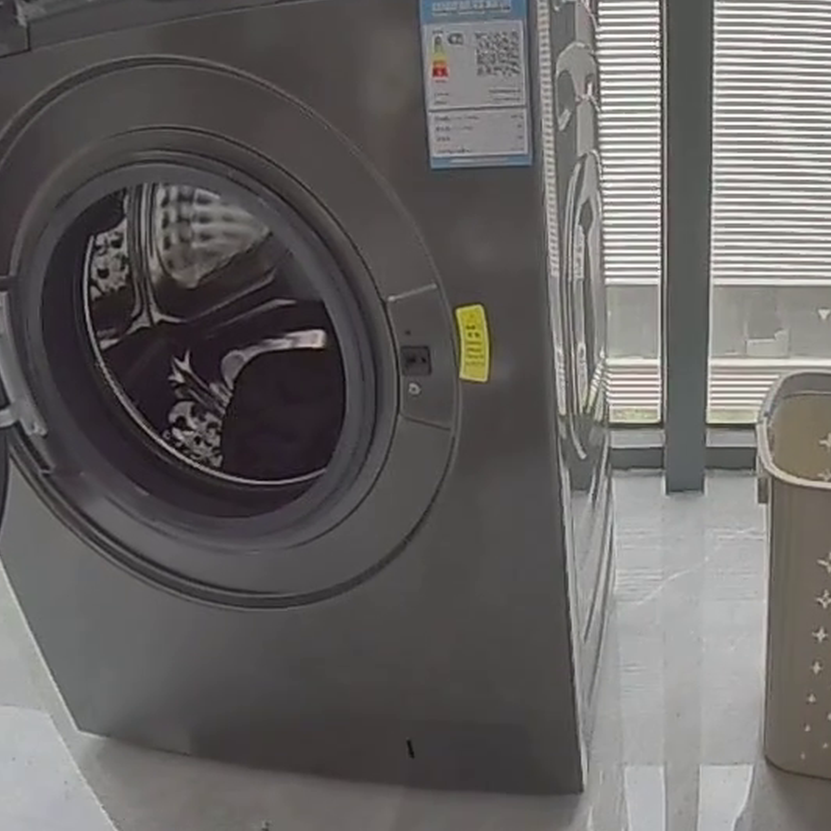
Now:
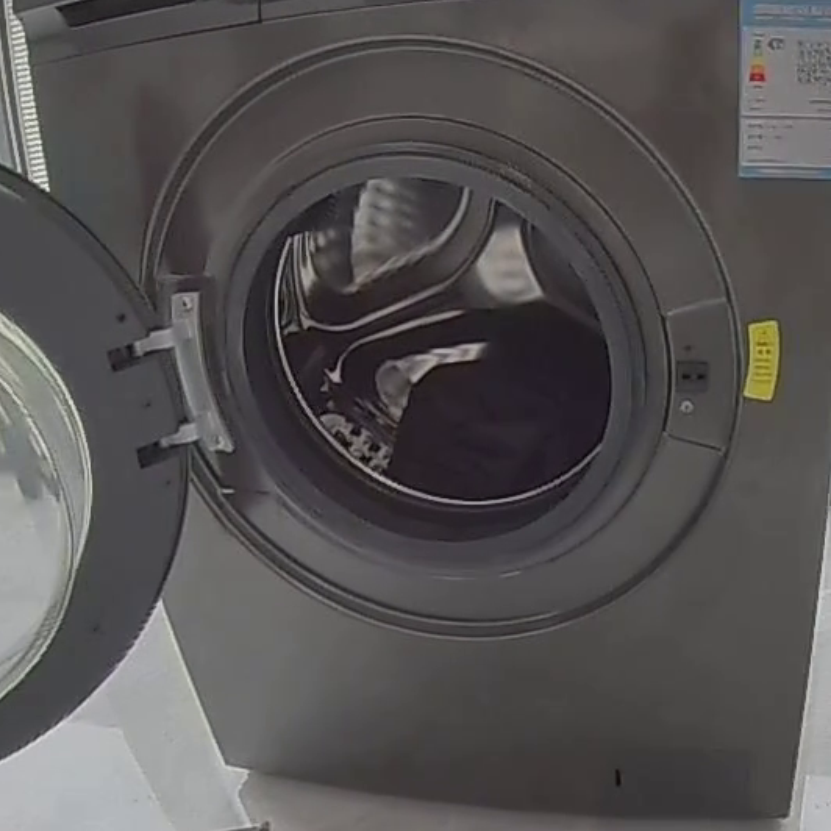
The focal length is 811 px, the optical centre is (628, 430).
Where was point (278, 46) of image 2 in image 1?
[47, 71]
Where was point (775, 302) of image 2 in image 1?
[480, 287]
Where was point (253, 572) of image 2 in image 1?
[74, 547]
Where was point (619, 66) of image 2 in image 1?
[319, 71]
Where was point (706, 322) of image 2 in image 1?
[421, 308]
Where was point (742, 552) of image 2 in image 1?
[485, 529]
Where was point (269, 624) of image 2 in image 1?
[94, 595]
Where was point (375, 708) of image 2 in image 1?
[192, 675]
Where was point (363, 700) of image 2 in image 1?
[181, 668]
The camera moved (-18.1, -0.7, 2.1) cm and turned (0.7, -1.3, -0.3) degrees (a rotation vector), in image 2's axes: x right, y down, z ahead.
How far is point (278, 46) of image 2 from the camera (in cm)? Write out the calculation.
In image 1: (47, 71)
Lens distortion: too large to triangulate
Depth ≈ 46.9 cm
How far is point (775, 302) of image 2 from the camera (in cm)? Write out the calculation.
In image 1: (480, 287)
Lens distortion: small
Without the rotation = (480, 287) rotated by (-0.7, 1.3, 0.3) degrees = (500, 297)
Disparity in x = 500 - 775 = -275 px
Pixels from centre = 500 - 628 = -128 px
Depth = (focal length * move right - pixels from centre * move ahead) / disparity = (811 * (-18.1) - (-128) * 2.1) / (-275) = (-14679.1 - (-268.8)) / (-275) = -14410.3 / (-275) = 52.4 cm
